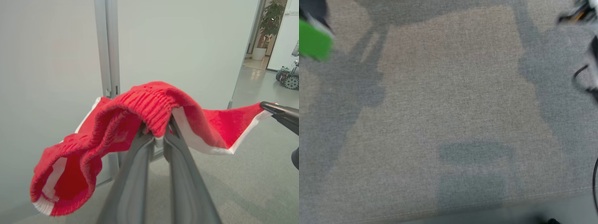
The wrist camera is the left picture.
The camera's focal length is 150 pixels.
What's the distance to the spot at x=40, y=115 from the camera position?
432 mm
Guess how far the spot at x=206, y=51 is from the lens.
758 mm
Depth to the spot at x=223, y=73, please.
940 mm
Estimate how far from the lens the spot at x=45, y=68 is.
394 mm
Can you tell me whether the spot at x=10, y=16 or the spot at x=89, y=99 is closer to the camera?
The spot at x=10, y=16
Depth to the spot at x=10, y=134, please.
403 mm
